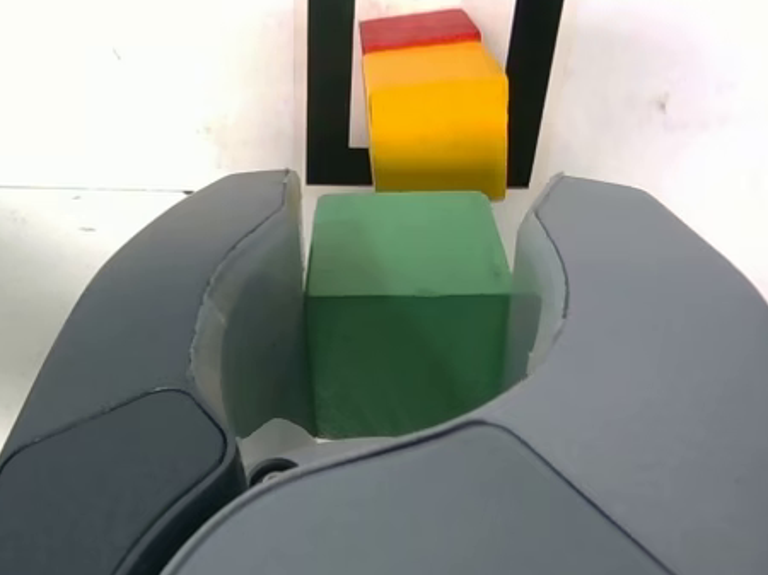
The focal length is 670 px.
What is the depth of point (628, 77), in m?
0.262
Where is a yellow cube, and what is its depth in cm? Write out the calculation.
Pixel: (437, 99)
Edge pixels: (369, 121), (506, 121)
Size in the image = 506 - 369 = 137 px
Real size ~ 3.8 cm
Depth = focal length * real size / size in the image = 670 * 3.8 / 137 = 18.6 cm
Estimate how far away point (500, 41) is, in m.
0.257
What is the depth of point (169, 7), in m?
0.256
